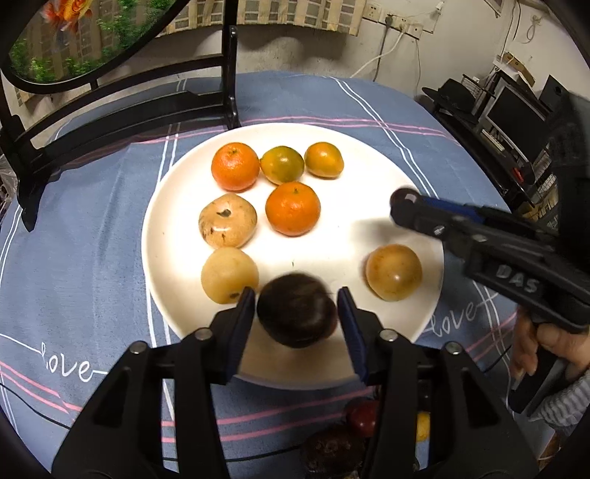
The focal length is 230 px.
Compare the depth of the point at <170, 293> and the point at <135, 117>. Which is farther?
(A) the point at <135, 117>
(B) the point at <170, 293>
(A) the point at <135, 117>
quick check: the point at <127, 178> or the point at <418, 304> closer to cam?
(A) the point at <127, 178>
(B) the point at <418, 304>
(B) the point at <418, 304>
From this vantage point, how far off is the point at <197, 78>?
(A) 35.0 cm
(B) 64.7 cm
(A) 35.0 cm
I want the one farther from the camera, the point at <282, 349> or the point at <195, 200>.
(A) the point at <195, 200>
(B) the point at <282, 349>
(A) the point at <195, 200>
